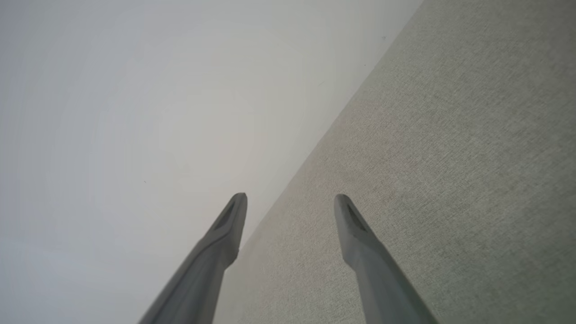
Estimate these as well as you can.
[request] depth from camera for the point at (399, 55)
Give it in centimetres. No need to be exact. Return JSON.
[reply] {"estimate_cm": 30}
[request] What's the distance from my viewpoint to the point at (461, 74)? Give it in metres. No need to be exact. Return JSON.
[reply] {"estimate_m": 0.19}
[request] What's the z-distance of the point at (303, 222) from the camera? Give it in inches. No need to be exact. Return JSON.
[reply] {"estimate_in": 13}
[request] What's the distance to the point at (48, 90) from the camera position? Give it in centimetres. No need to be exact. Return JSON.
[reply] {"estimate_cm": 53}
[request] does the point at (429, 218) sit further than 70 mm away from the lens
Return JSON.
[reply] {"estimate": true}
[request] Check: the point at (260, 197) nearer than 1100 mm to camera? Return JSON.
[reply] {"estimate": true}
